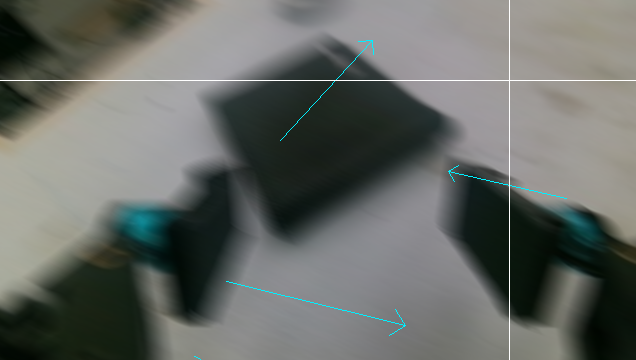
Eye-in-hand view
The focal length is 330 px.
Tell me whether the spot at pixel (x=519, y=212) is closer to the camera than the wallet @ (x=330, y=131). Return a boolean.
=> True
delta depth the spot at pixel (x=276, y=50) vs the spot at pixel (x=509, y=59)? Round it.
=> The gap is 0.06 m.
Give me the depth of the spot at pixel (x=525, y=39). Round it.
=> Depth: 0.20 m.
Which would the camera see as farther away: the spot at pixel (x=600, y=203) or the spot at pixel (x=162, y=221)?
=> Farther: the spot at pixel (x=600, y=203)
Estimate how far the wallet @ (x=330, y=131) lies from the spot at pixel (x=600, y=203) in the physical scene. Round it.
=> approx 0.12 m
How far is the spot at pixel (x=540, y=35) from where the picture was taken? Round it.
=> Approximately 0.20 m.
